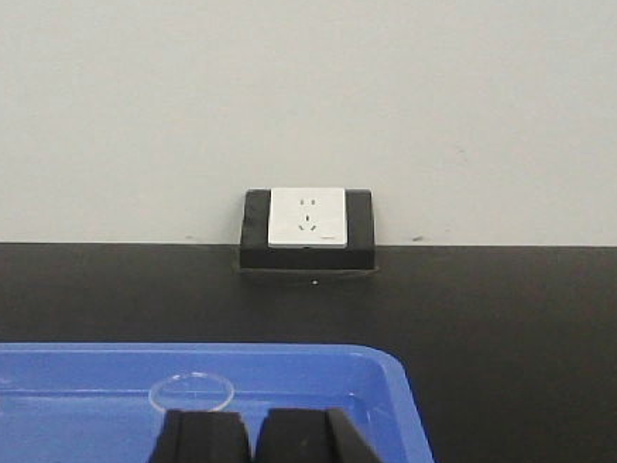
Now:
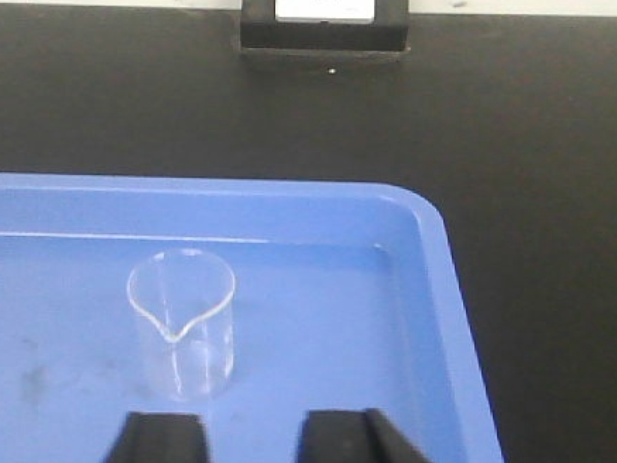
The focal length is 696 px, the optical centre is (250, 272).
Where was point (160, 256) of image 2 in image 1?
[176, 377]
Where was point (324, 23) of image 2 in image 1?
[306, 248]
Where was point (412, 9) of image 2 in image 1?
[379, 242]
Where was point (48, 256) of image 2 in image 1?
[78, 406]
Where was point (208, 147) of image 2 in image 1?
[213, 332]
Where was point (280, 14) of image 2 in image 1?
[271, 242]
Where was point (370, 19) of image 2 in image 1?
[344, 244]
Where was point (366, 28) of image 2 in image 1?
[341, 252]
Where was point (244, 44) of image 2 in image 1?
[243, 266]
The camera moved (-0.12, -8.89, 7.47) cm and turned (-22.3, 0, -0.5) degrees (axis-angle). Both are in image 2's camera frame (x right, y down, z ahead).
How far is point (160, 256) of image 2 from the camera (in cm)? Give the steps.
In image 1: (176, 377)
Lens distortion: small
Corrected for the turn = (176, 377) rotated by (22.3, 0, 0.5) degrees = (175, 101)
Shift in y = 101 - 256 = -155 px
Pixels from centre = 101 - 272 = -171 px
Depth = (focal length · move down - pixels from centre · move ahead) / shift = (696 · (-8.89) - (-171) · 7.47) / (-155) = (-6187.44 - (-1277.37)) / (-155) = -4910.07 / (-155) = 31.7 cm
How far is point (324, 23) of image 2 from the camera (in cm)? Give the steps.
In image 1: (306, 248)
Lens distortion: small
Corrected for the turn = (306, 248) rotated by (22.3, 0, 0.5) degrees = (313, -41)
Shift in y = -41 - 23 = -64 px
Pixels from centre = -41 - 272 = -313 px
Depth = (focal length · move down - pixels from centre · move ahead) / shift = (696 · (-8.89) - (-313) · 7.47) / (-64) = (-6187.44 - (-2338.11)) / (-64) = -3849.33 / (-64) = 60.1 cm
